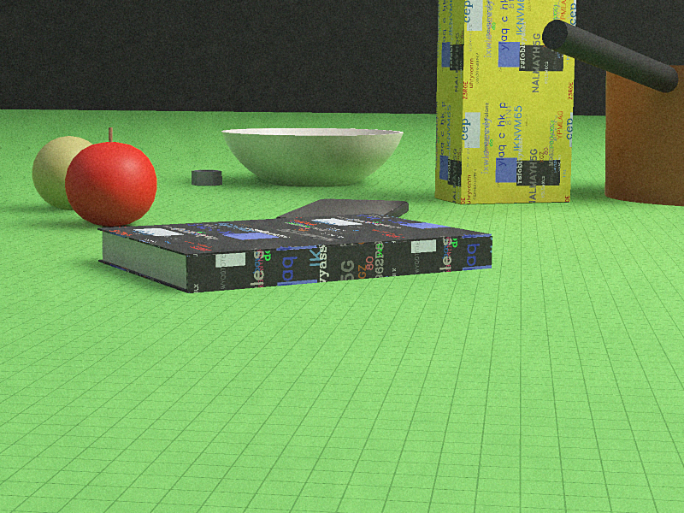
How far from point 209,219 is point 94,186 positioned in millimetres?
107

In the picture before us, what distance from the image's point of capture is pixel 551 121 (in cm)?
108.5

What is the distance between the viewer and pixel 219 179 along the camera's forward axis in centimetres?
124.8

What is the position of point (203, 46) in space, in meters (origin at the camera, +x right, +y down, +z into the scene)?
(-0.423, -0.639, 3.969)

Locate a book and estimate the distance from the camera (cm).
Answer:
(291, 250), 64.8 cm

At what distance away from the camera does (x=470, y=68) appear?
1.058 metres

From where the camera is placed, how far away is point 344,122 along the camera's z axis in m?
3.066

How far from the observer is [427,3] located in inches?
152.01

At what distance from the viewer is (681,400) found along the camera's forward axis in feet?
1.380

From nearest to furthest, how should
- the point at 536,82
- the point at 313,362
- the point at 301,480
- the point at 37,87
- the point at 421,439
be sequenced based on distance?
the point at 301,480 → the point at 421,439 → the point at 313,362 → the point at 536,82 → the point at 37,87

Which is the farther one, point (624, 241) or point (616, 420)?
point (624, 241)

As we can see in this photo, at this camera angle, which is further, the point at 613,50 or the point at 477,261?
the point at 613,50

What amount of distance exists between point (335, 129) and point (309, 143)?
0.555 feet

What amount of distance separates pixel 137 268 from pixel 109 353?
0.656 feet

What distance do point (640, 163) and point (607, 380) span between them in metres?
0.680

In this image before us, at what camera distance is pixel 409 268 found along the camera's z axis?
0.685 meters

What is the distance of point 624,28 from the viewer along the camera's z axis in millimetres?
3794

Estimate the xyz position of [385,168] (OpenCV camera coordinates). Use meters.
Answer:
(0.050, -0.103, 1.512)
